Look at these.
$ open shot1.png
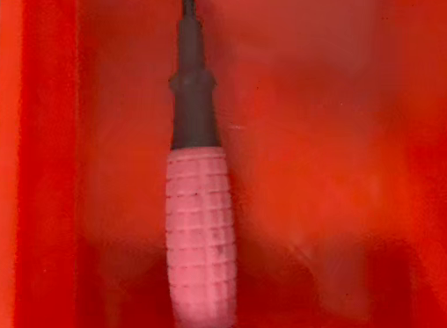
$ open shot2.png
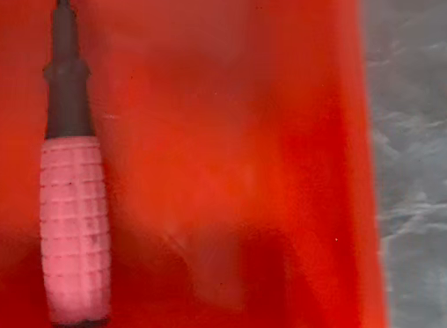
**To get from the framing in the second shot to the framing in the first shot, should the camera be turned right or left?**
left

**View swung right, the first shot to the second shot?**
yes

